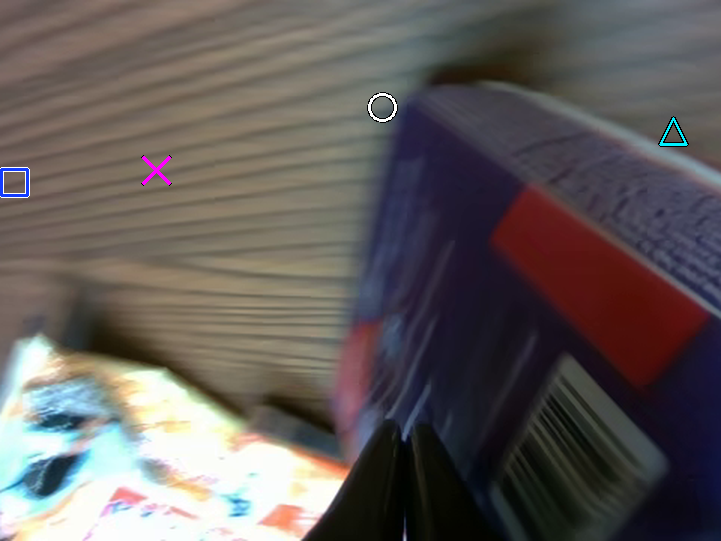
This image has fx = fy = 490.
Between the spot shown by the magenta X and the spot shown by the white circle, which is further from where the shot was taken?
the spot shown by the magenta X
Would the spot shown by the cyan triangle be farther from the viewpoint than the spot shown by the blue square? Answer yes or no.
no
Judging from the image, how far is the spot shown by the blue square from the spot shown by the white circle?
6.3 inches
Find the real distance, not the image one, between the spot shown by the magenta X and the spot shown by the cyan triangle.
7.1 inches
